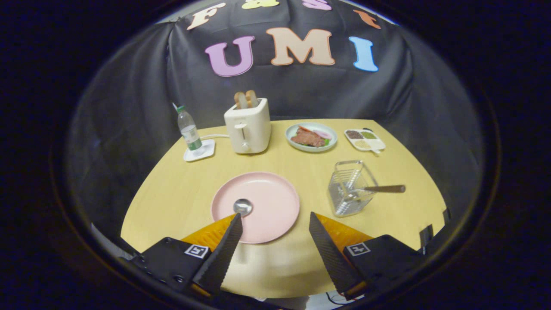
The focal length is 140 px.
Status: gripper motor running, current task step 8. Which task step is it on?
It is on step 8.
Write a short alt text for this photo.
A fisheye view of a gripper facing a table set with a toaster, plates, a bottle and a wire basket.
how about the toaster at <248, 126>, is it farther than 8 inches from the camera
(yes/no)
yes
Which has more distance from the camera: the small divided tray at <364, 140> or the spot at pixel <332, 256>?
the small divided tray at <364, 140>
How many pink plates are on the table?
Just one.
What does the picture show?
Two gripper jaws reach over a light wooden table holding tableware, food and a white toaster, with colourful letters on a dark cloth behind.
